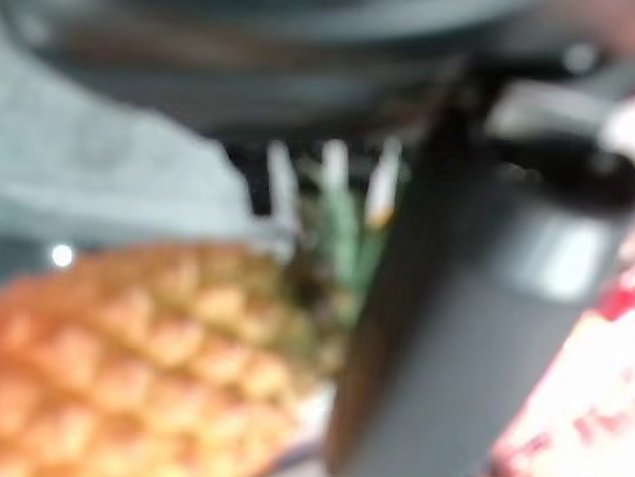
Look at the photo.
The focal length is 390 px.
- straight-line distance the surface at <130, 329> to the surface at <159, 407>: 22 millimeters
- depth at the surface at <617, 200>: 45 millimeters
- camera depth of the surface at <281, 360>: 122 millimeters
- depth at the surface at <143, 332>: 111 millimeters
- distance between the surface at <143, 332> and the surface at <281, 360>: 40 millimeters
